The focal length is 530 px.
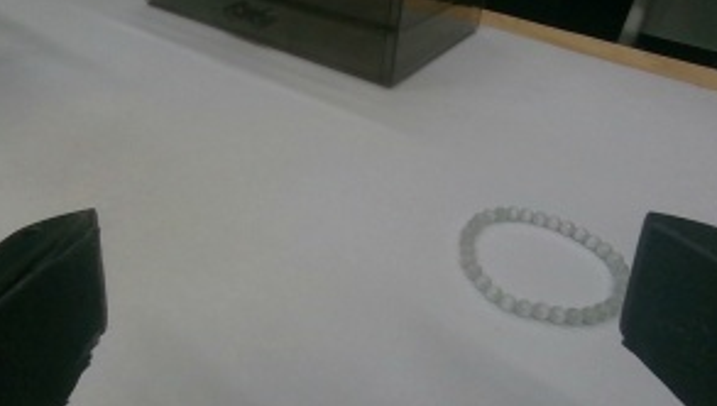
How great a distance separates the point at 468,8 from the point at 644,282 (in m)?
0.34

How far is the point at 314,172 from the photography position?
10.03 inches

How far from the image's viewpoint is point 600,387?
0.18m

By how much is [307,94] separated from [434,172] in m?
0.10

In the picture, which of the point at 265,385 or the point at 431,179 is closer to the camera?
the point at 265,385

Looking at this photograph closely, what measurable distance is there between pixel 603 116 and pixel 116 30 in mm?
331

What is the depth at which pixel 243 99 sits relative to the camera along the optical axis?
30.6cm

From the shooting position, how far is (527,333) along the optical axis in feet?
0.63

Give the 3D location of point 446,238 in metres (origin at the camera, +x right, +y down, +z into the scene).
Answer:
(0.036, 0.015, 0.227)

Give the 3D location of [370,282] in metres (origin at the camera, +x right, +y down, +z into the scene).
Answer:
(0.004, 0.030, 0.203)

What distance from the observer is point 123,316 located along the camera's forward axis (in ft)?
0.59

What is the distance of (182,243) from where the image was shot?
0.21 m

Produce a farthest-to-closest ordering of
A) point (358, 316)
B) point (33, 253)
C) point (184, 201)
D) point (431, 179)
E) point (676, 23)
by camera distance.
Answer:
point (676, 23) → point (431, 179) → point (184, 201) → point (358, 316) → point (33, 253)

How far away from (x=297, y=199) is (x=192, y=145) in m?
0.07

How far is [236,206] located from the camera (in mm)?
230

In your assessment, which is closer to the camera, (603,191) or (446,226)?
(446,226)

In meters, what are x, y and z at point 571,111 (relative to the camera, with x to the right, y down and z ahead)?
(0.124, -0.054, 0.326)

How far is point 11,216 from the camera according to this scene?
21.2 centimetres

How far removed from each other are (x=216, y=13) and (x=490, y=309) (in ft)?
0.96

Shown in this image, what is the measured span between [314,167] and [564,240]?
11.6 centimetres

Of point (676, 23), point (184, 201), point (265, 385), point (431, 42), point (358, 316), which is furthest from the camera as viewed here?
point (676, 23)

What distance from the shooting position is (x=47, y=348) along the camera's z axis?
67mm

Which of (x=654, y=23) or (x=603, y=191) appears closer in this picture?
(x=603, y=191)
